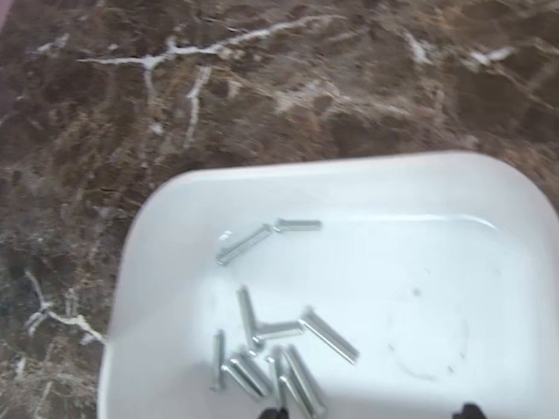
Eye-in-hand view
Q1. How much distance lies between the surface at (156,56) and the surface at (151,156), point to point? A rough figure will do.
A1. Approximately 94 mm.

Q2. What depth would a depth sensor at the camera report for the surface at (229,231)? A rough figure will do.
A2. Approximately 319 mm.

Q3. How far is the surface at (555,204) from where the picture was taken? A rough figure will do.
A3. Approximately 211 mm.

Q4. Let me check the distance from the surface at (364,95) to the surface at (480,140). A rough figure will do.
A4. Approximately 90 mm.

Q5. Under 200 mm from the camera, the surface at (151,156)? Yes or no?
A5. No.

